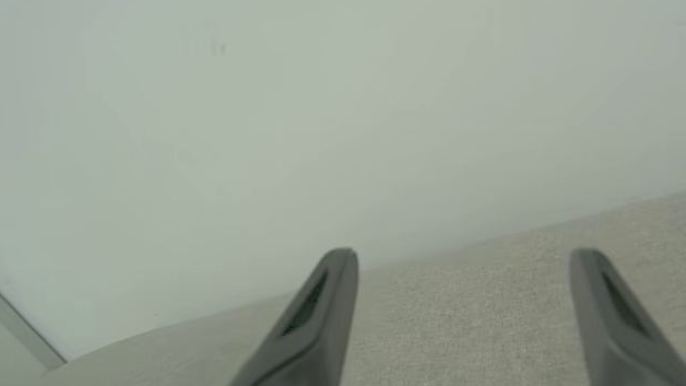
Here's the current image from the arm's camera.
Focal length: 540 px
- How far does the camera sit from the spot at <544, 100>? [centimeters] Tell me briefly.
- It's 56.5 centimeters away.
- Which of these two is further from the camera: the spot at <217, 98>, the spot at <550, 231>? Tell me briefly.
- the spot at <217, 98>
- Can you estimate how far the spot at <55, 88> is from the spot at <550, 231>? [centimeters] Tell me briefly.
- Somewhere around 66.6 centimeters.
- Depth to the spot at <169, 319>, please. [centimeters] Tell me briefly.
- About 92.8 centimeters from the camera.
